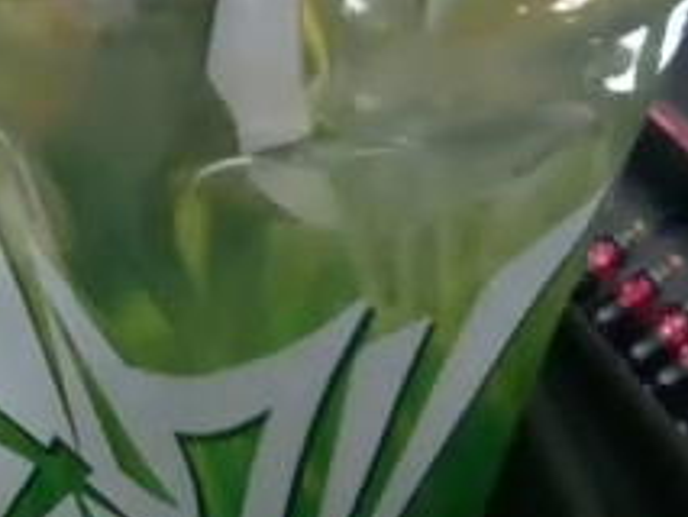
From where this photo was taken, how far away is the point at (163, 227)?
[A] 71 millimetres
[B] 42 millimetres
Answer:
[A]
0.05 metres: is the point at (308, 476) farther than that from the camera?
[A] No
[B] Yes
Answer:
[B]
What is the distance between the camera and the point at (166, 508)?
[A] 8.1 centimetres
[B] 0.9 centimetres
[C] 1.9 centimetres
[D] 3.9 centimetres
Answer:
[A]
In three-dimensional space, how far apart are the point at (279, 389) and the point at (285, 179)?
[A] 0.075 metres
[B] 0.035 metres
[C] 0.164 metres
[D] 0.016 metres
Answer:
[D]
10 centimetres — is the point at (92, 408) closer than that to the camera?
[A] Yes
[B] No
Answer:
[A]
